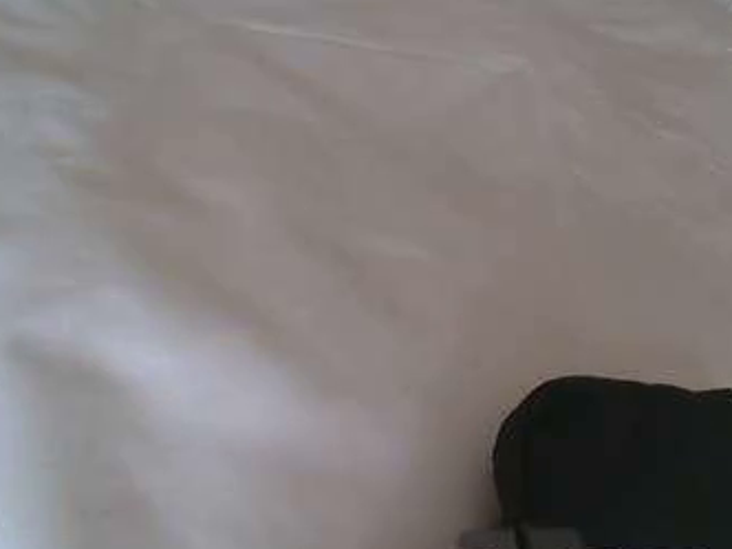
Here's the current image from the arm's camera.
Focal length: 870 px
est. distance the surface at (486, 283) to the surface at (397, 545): 128 mm
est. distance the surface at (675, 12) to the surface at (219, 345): 705 mm
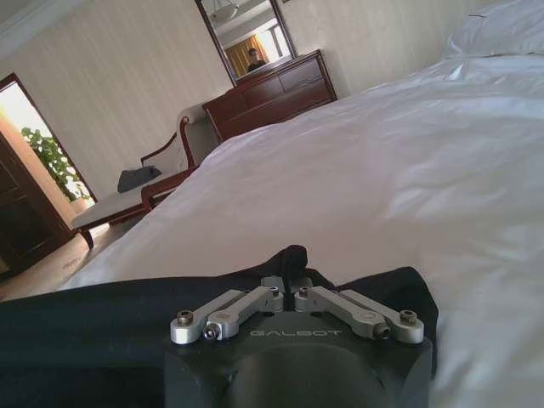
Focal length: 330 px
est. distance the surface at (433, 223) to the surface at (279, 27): 3210 mm
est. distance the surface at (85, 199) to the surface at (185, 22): 3216 mm
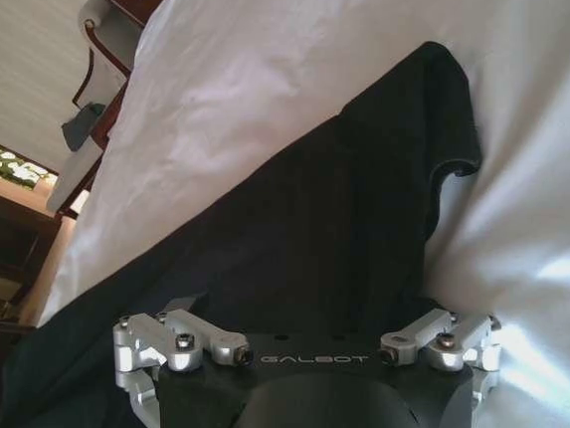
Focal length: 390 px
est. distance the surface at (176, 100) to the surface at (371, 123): 433 mm
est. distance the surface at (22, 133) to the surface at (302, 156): 4404 mm
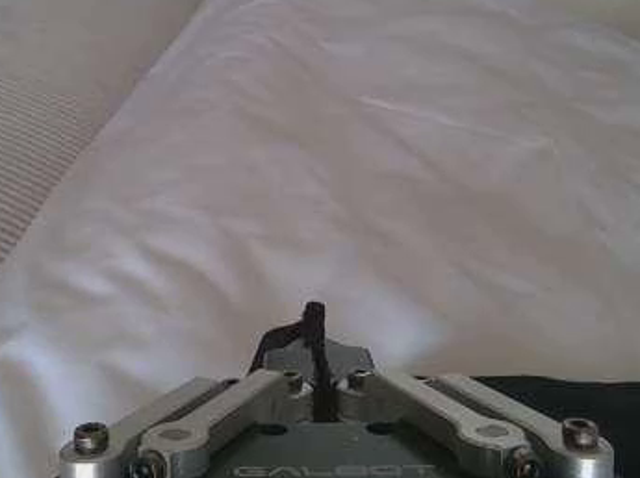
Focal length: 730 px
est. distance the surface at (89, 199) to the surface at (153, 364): 140 mm
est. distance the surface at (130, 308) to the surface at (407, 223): 199 mm
